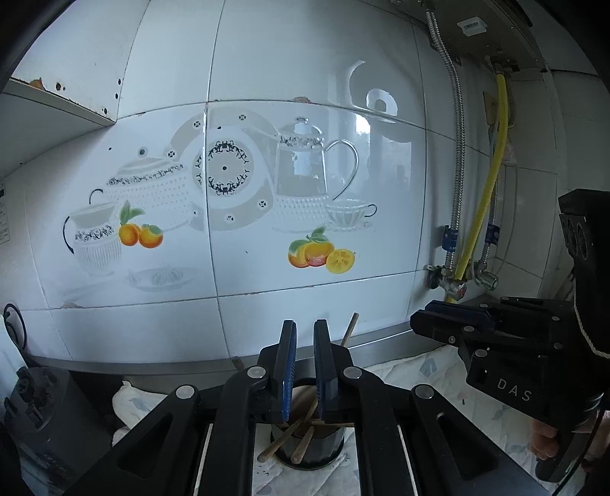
1. Seen from the camera, which is farther off, the point at x=326, y=274 or the point at x=146, y=100?
The point at x=326, y=274.
2. Find the distance between the point at x=349, y=253 and the camera. A rough figure will do. Say it as you would aloud.
Thirty-four centimetres.
3. Who's closer to the camera, the point at x=402, y=199 or the point at x=422, y=381?
The point at x=402, y=199.
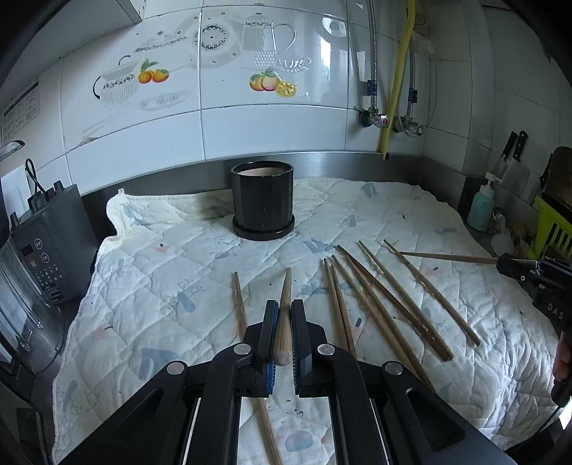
4. Seen from the camera, which is farther off, the point at x=320, y=365 or the point at x=287, y=317?
The point at x=287, y=317.
5. Find the distance between the point at x=388, y=282 and the camera. A rough figure will do. Say it as you would aloud.
Twenty-eight centimetres.
6. Who's closer to the camera, the point at x=116, y=372 or the point at x=466, y=237?
The point at x=116, y=372.
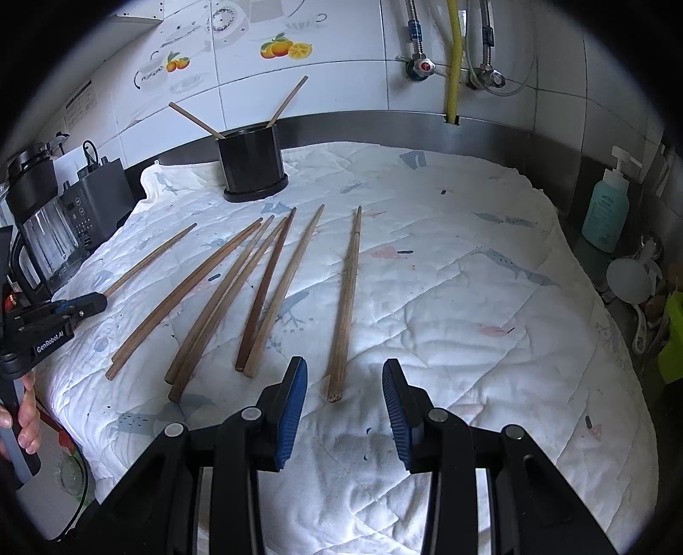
7. Seen from the camera, which is farther off, the point at x=383, y=284 or the point at x=235, y=128?
The point at x=235, y=128.
8. Find the distance between the point at x=335, y=460 and the camera. A rough figure will do. Say it as you would aloud.
Eleven centimetres.
9. Who's closer to the camera, the point at x=556, y=306 or the point at x=278, y=402?
The point at x=278, y=402.
